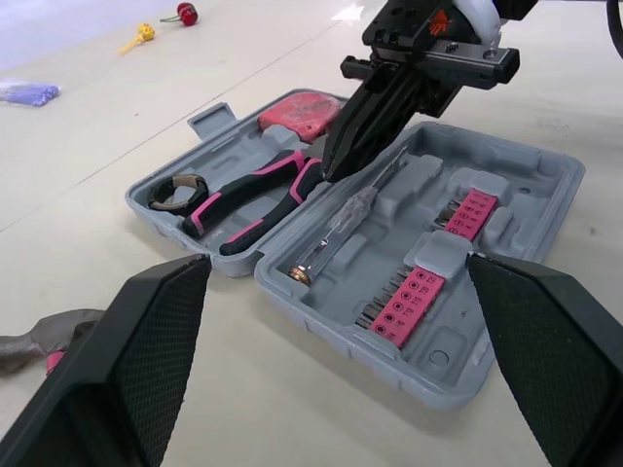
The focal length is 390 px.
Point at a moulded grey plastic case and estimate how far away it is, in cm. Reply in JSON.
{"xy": [442, 365], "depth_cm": 16.8}
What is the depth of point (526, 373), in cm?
7.7
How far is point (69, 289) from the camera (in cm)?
24.3
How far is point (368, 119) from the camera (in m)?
0.205
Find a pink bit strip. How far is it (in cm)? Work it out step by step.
Location: (410, 304)
Edge pixels: (394, 294), (423, 314)
Span in the image = sqrt((423 - 394)^2 + (314 - 294)^2) = 35 px
True span ≈ 1.6 cm
Depth = focal length * true span / span in the image = 390 * 1.6 / 35 = 17.8 cm
